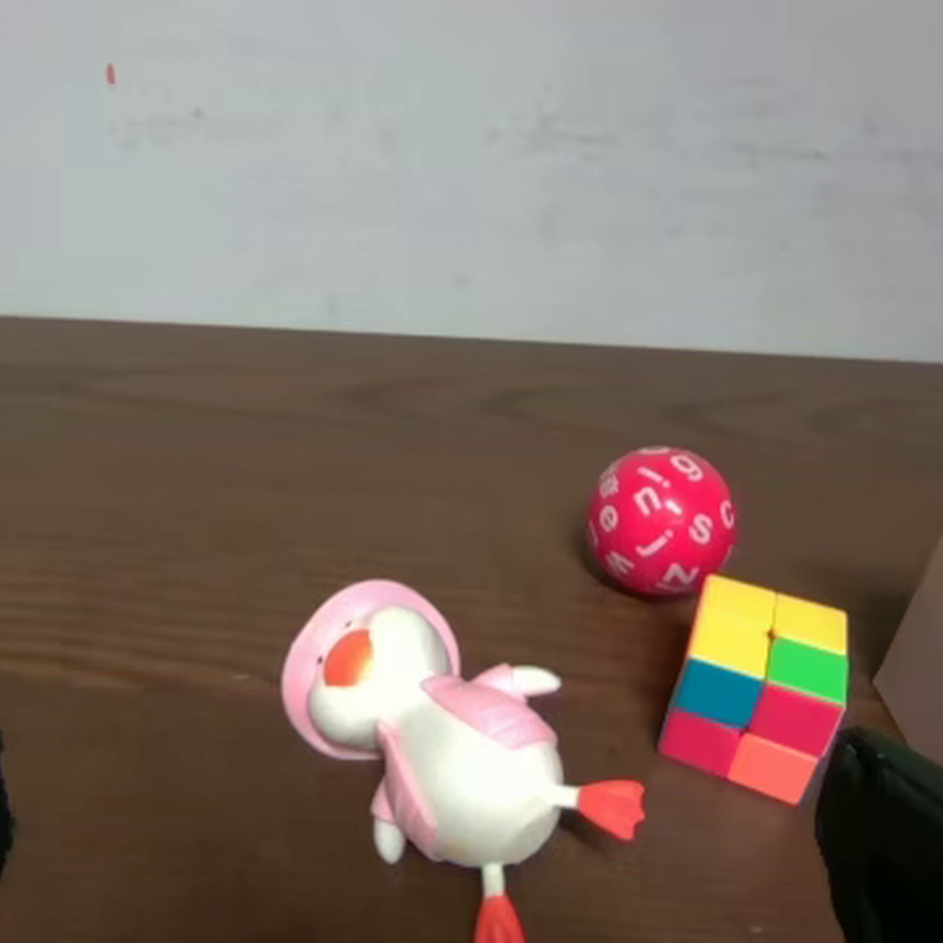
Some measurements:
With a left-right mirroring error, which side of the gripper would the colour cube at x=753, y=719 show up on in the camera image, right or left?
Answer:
left
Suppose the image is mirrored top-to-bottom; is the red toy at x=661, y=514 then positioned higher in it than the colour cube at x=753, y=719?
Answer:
no
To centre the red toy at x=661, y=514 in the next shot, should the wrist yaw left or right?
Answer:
right
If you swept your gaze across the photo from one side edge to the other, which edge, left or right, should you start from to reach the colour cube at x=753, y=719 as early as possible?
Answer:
right
